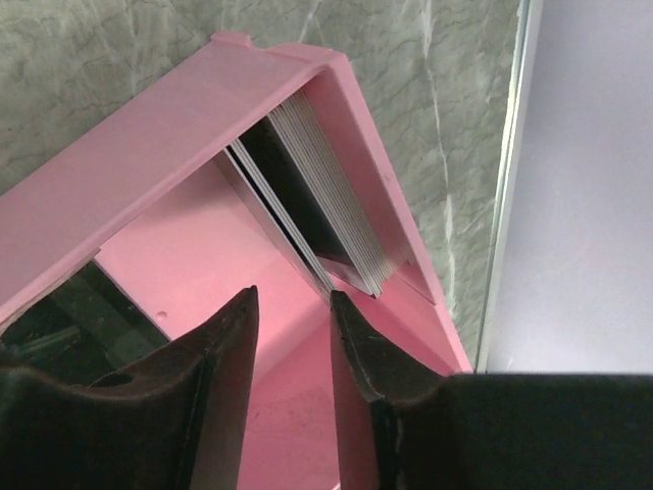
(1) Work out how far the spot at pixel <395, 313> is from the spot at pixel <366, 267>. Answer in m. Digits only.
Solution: 0.062
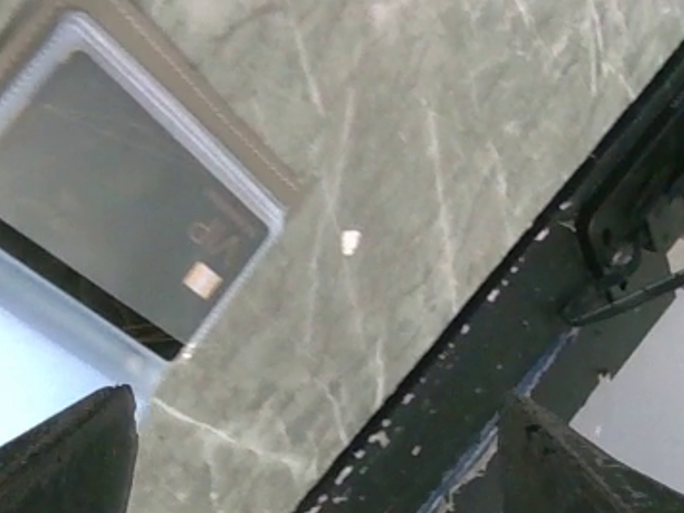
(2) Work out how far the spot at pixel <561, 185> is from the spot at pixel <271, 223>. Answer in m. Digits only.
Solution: 0.170
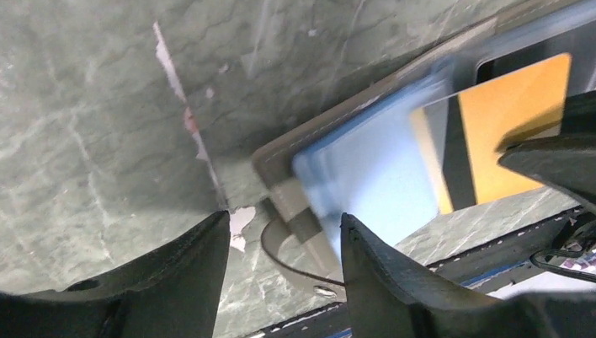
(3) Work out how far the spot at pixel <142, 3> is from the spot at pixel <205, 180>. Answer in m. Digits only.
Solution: 0.066
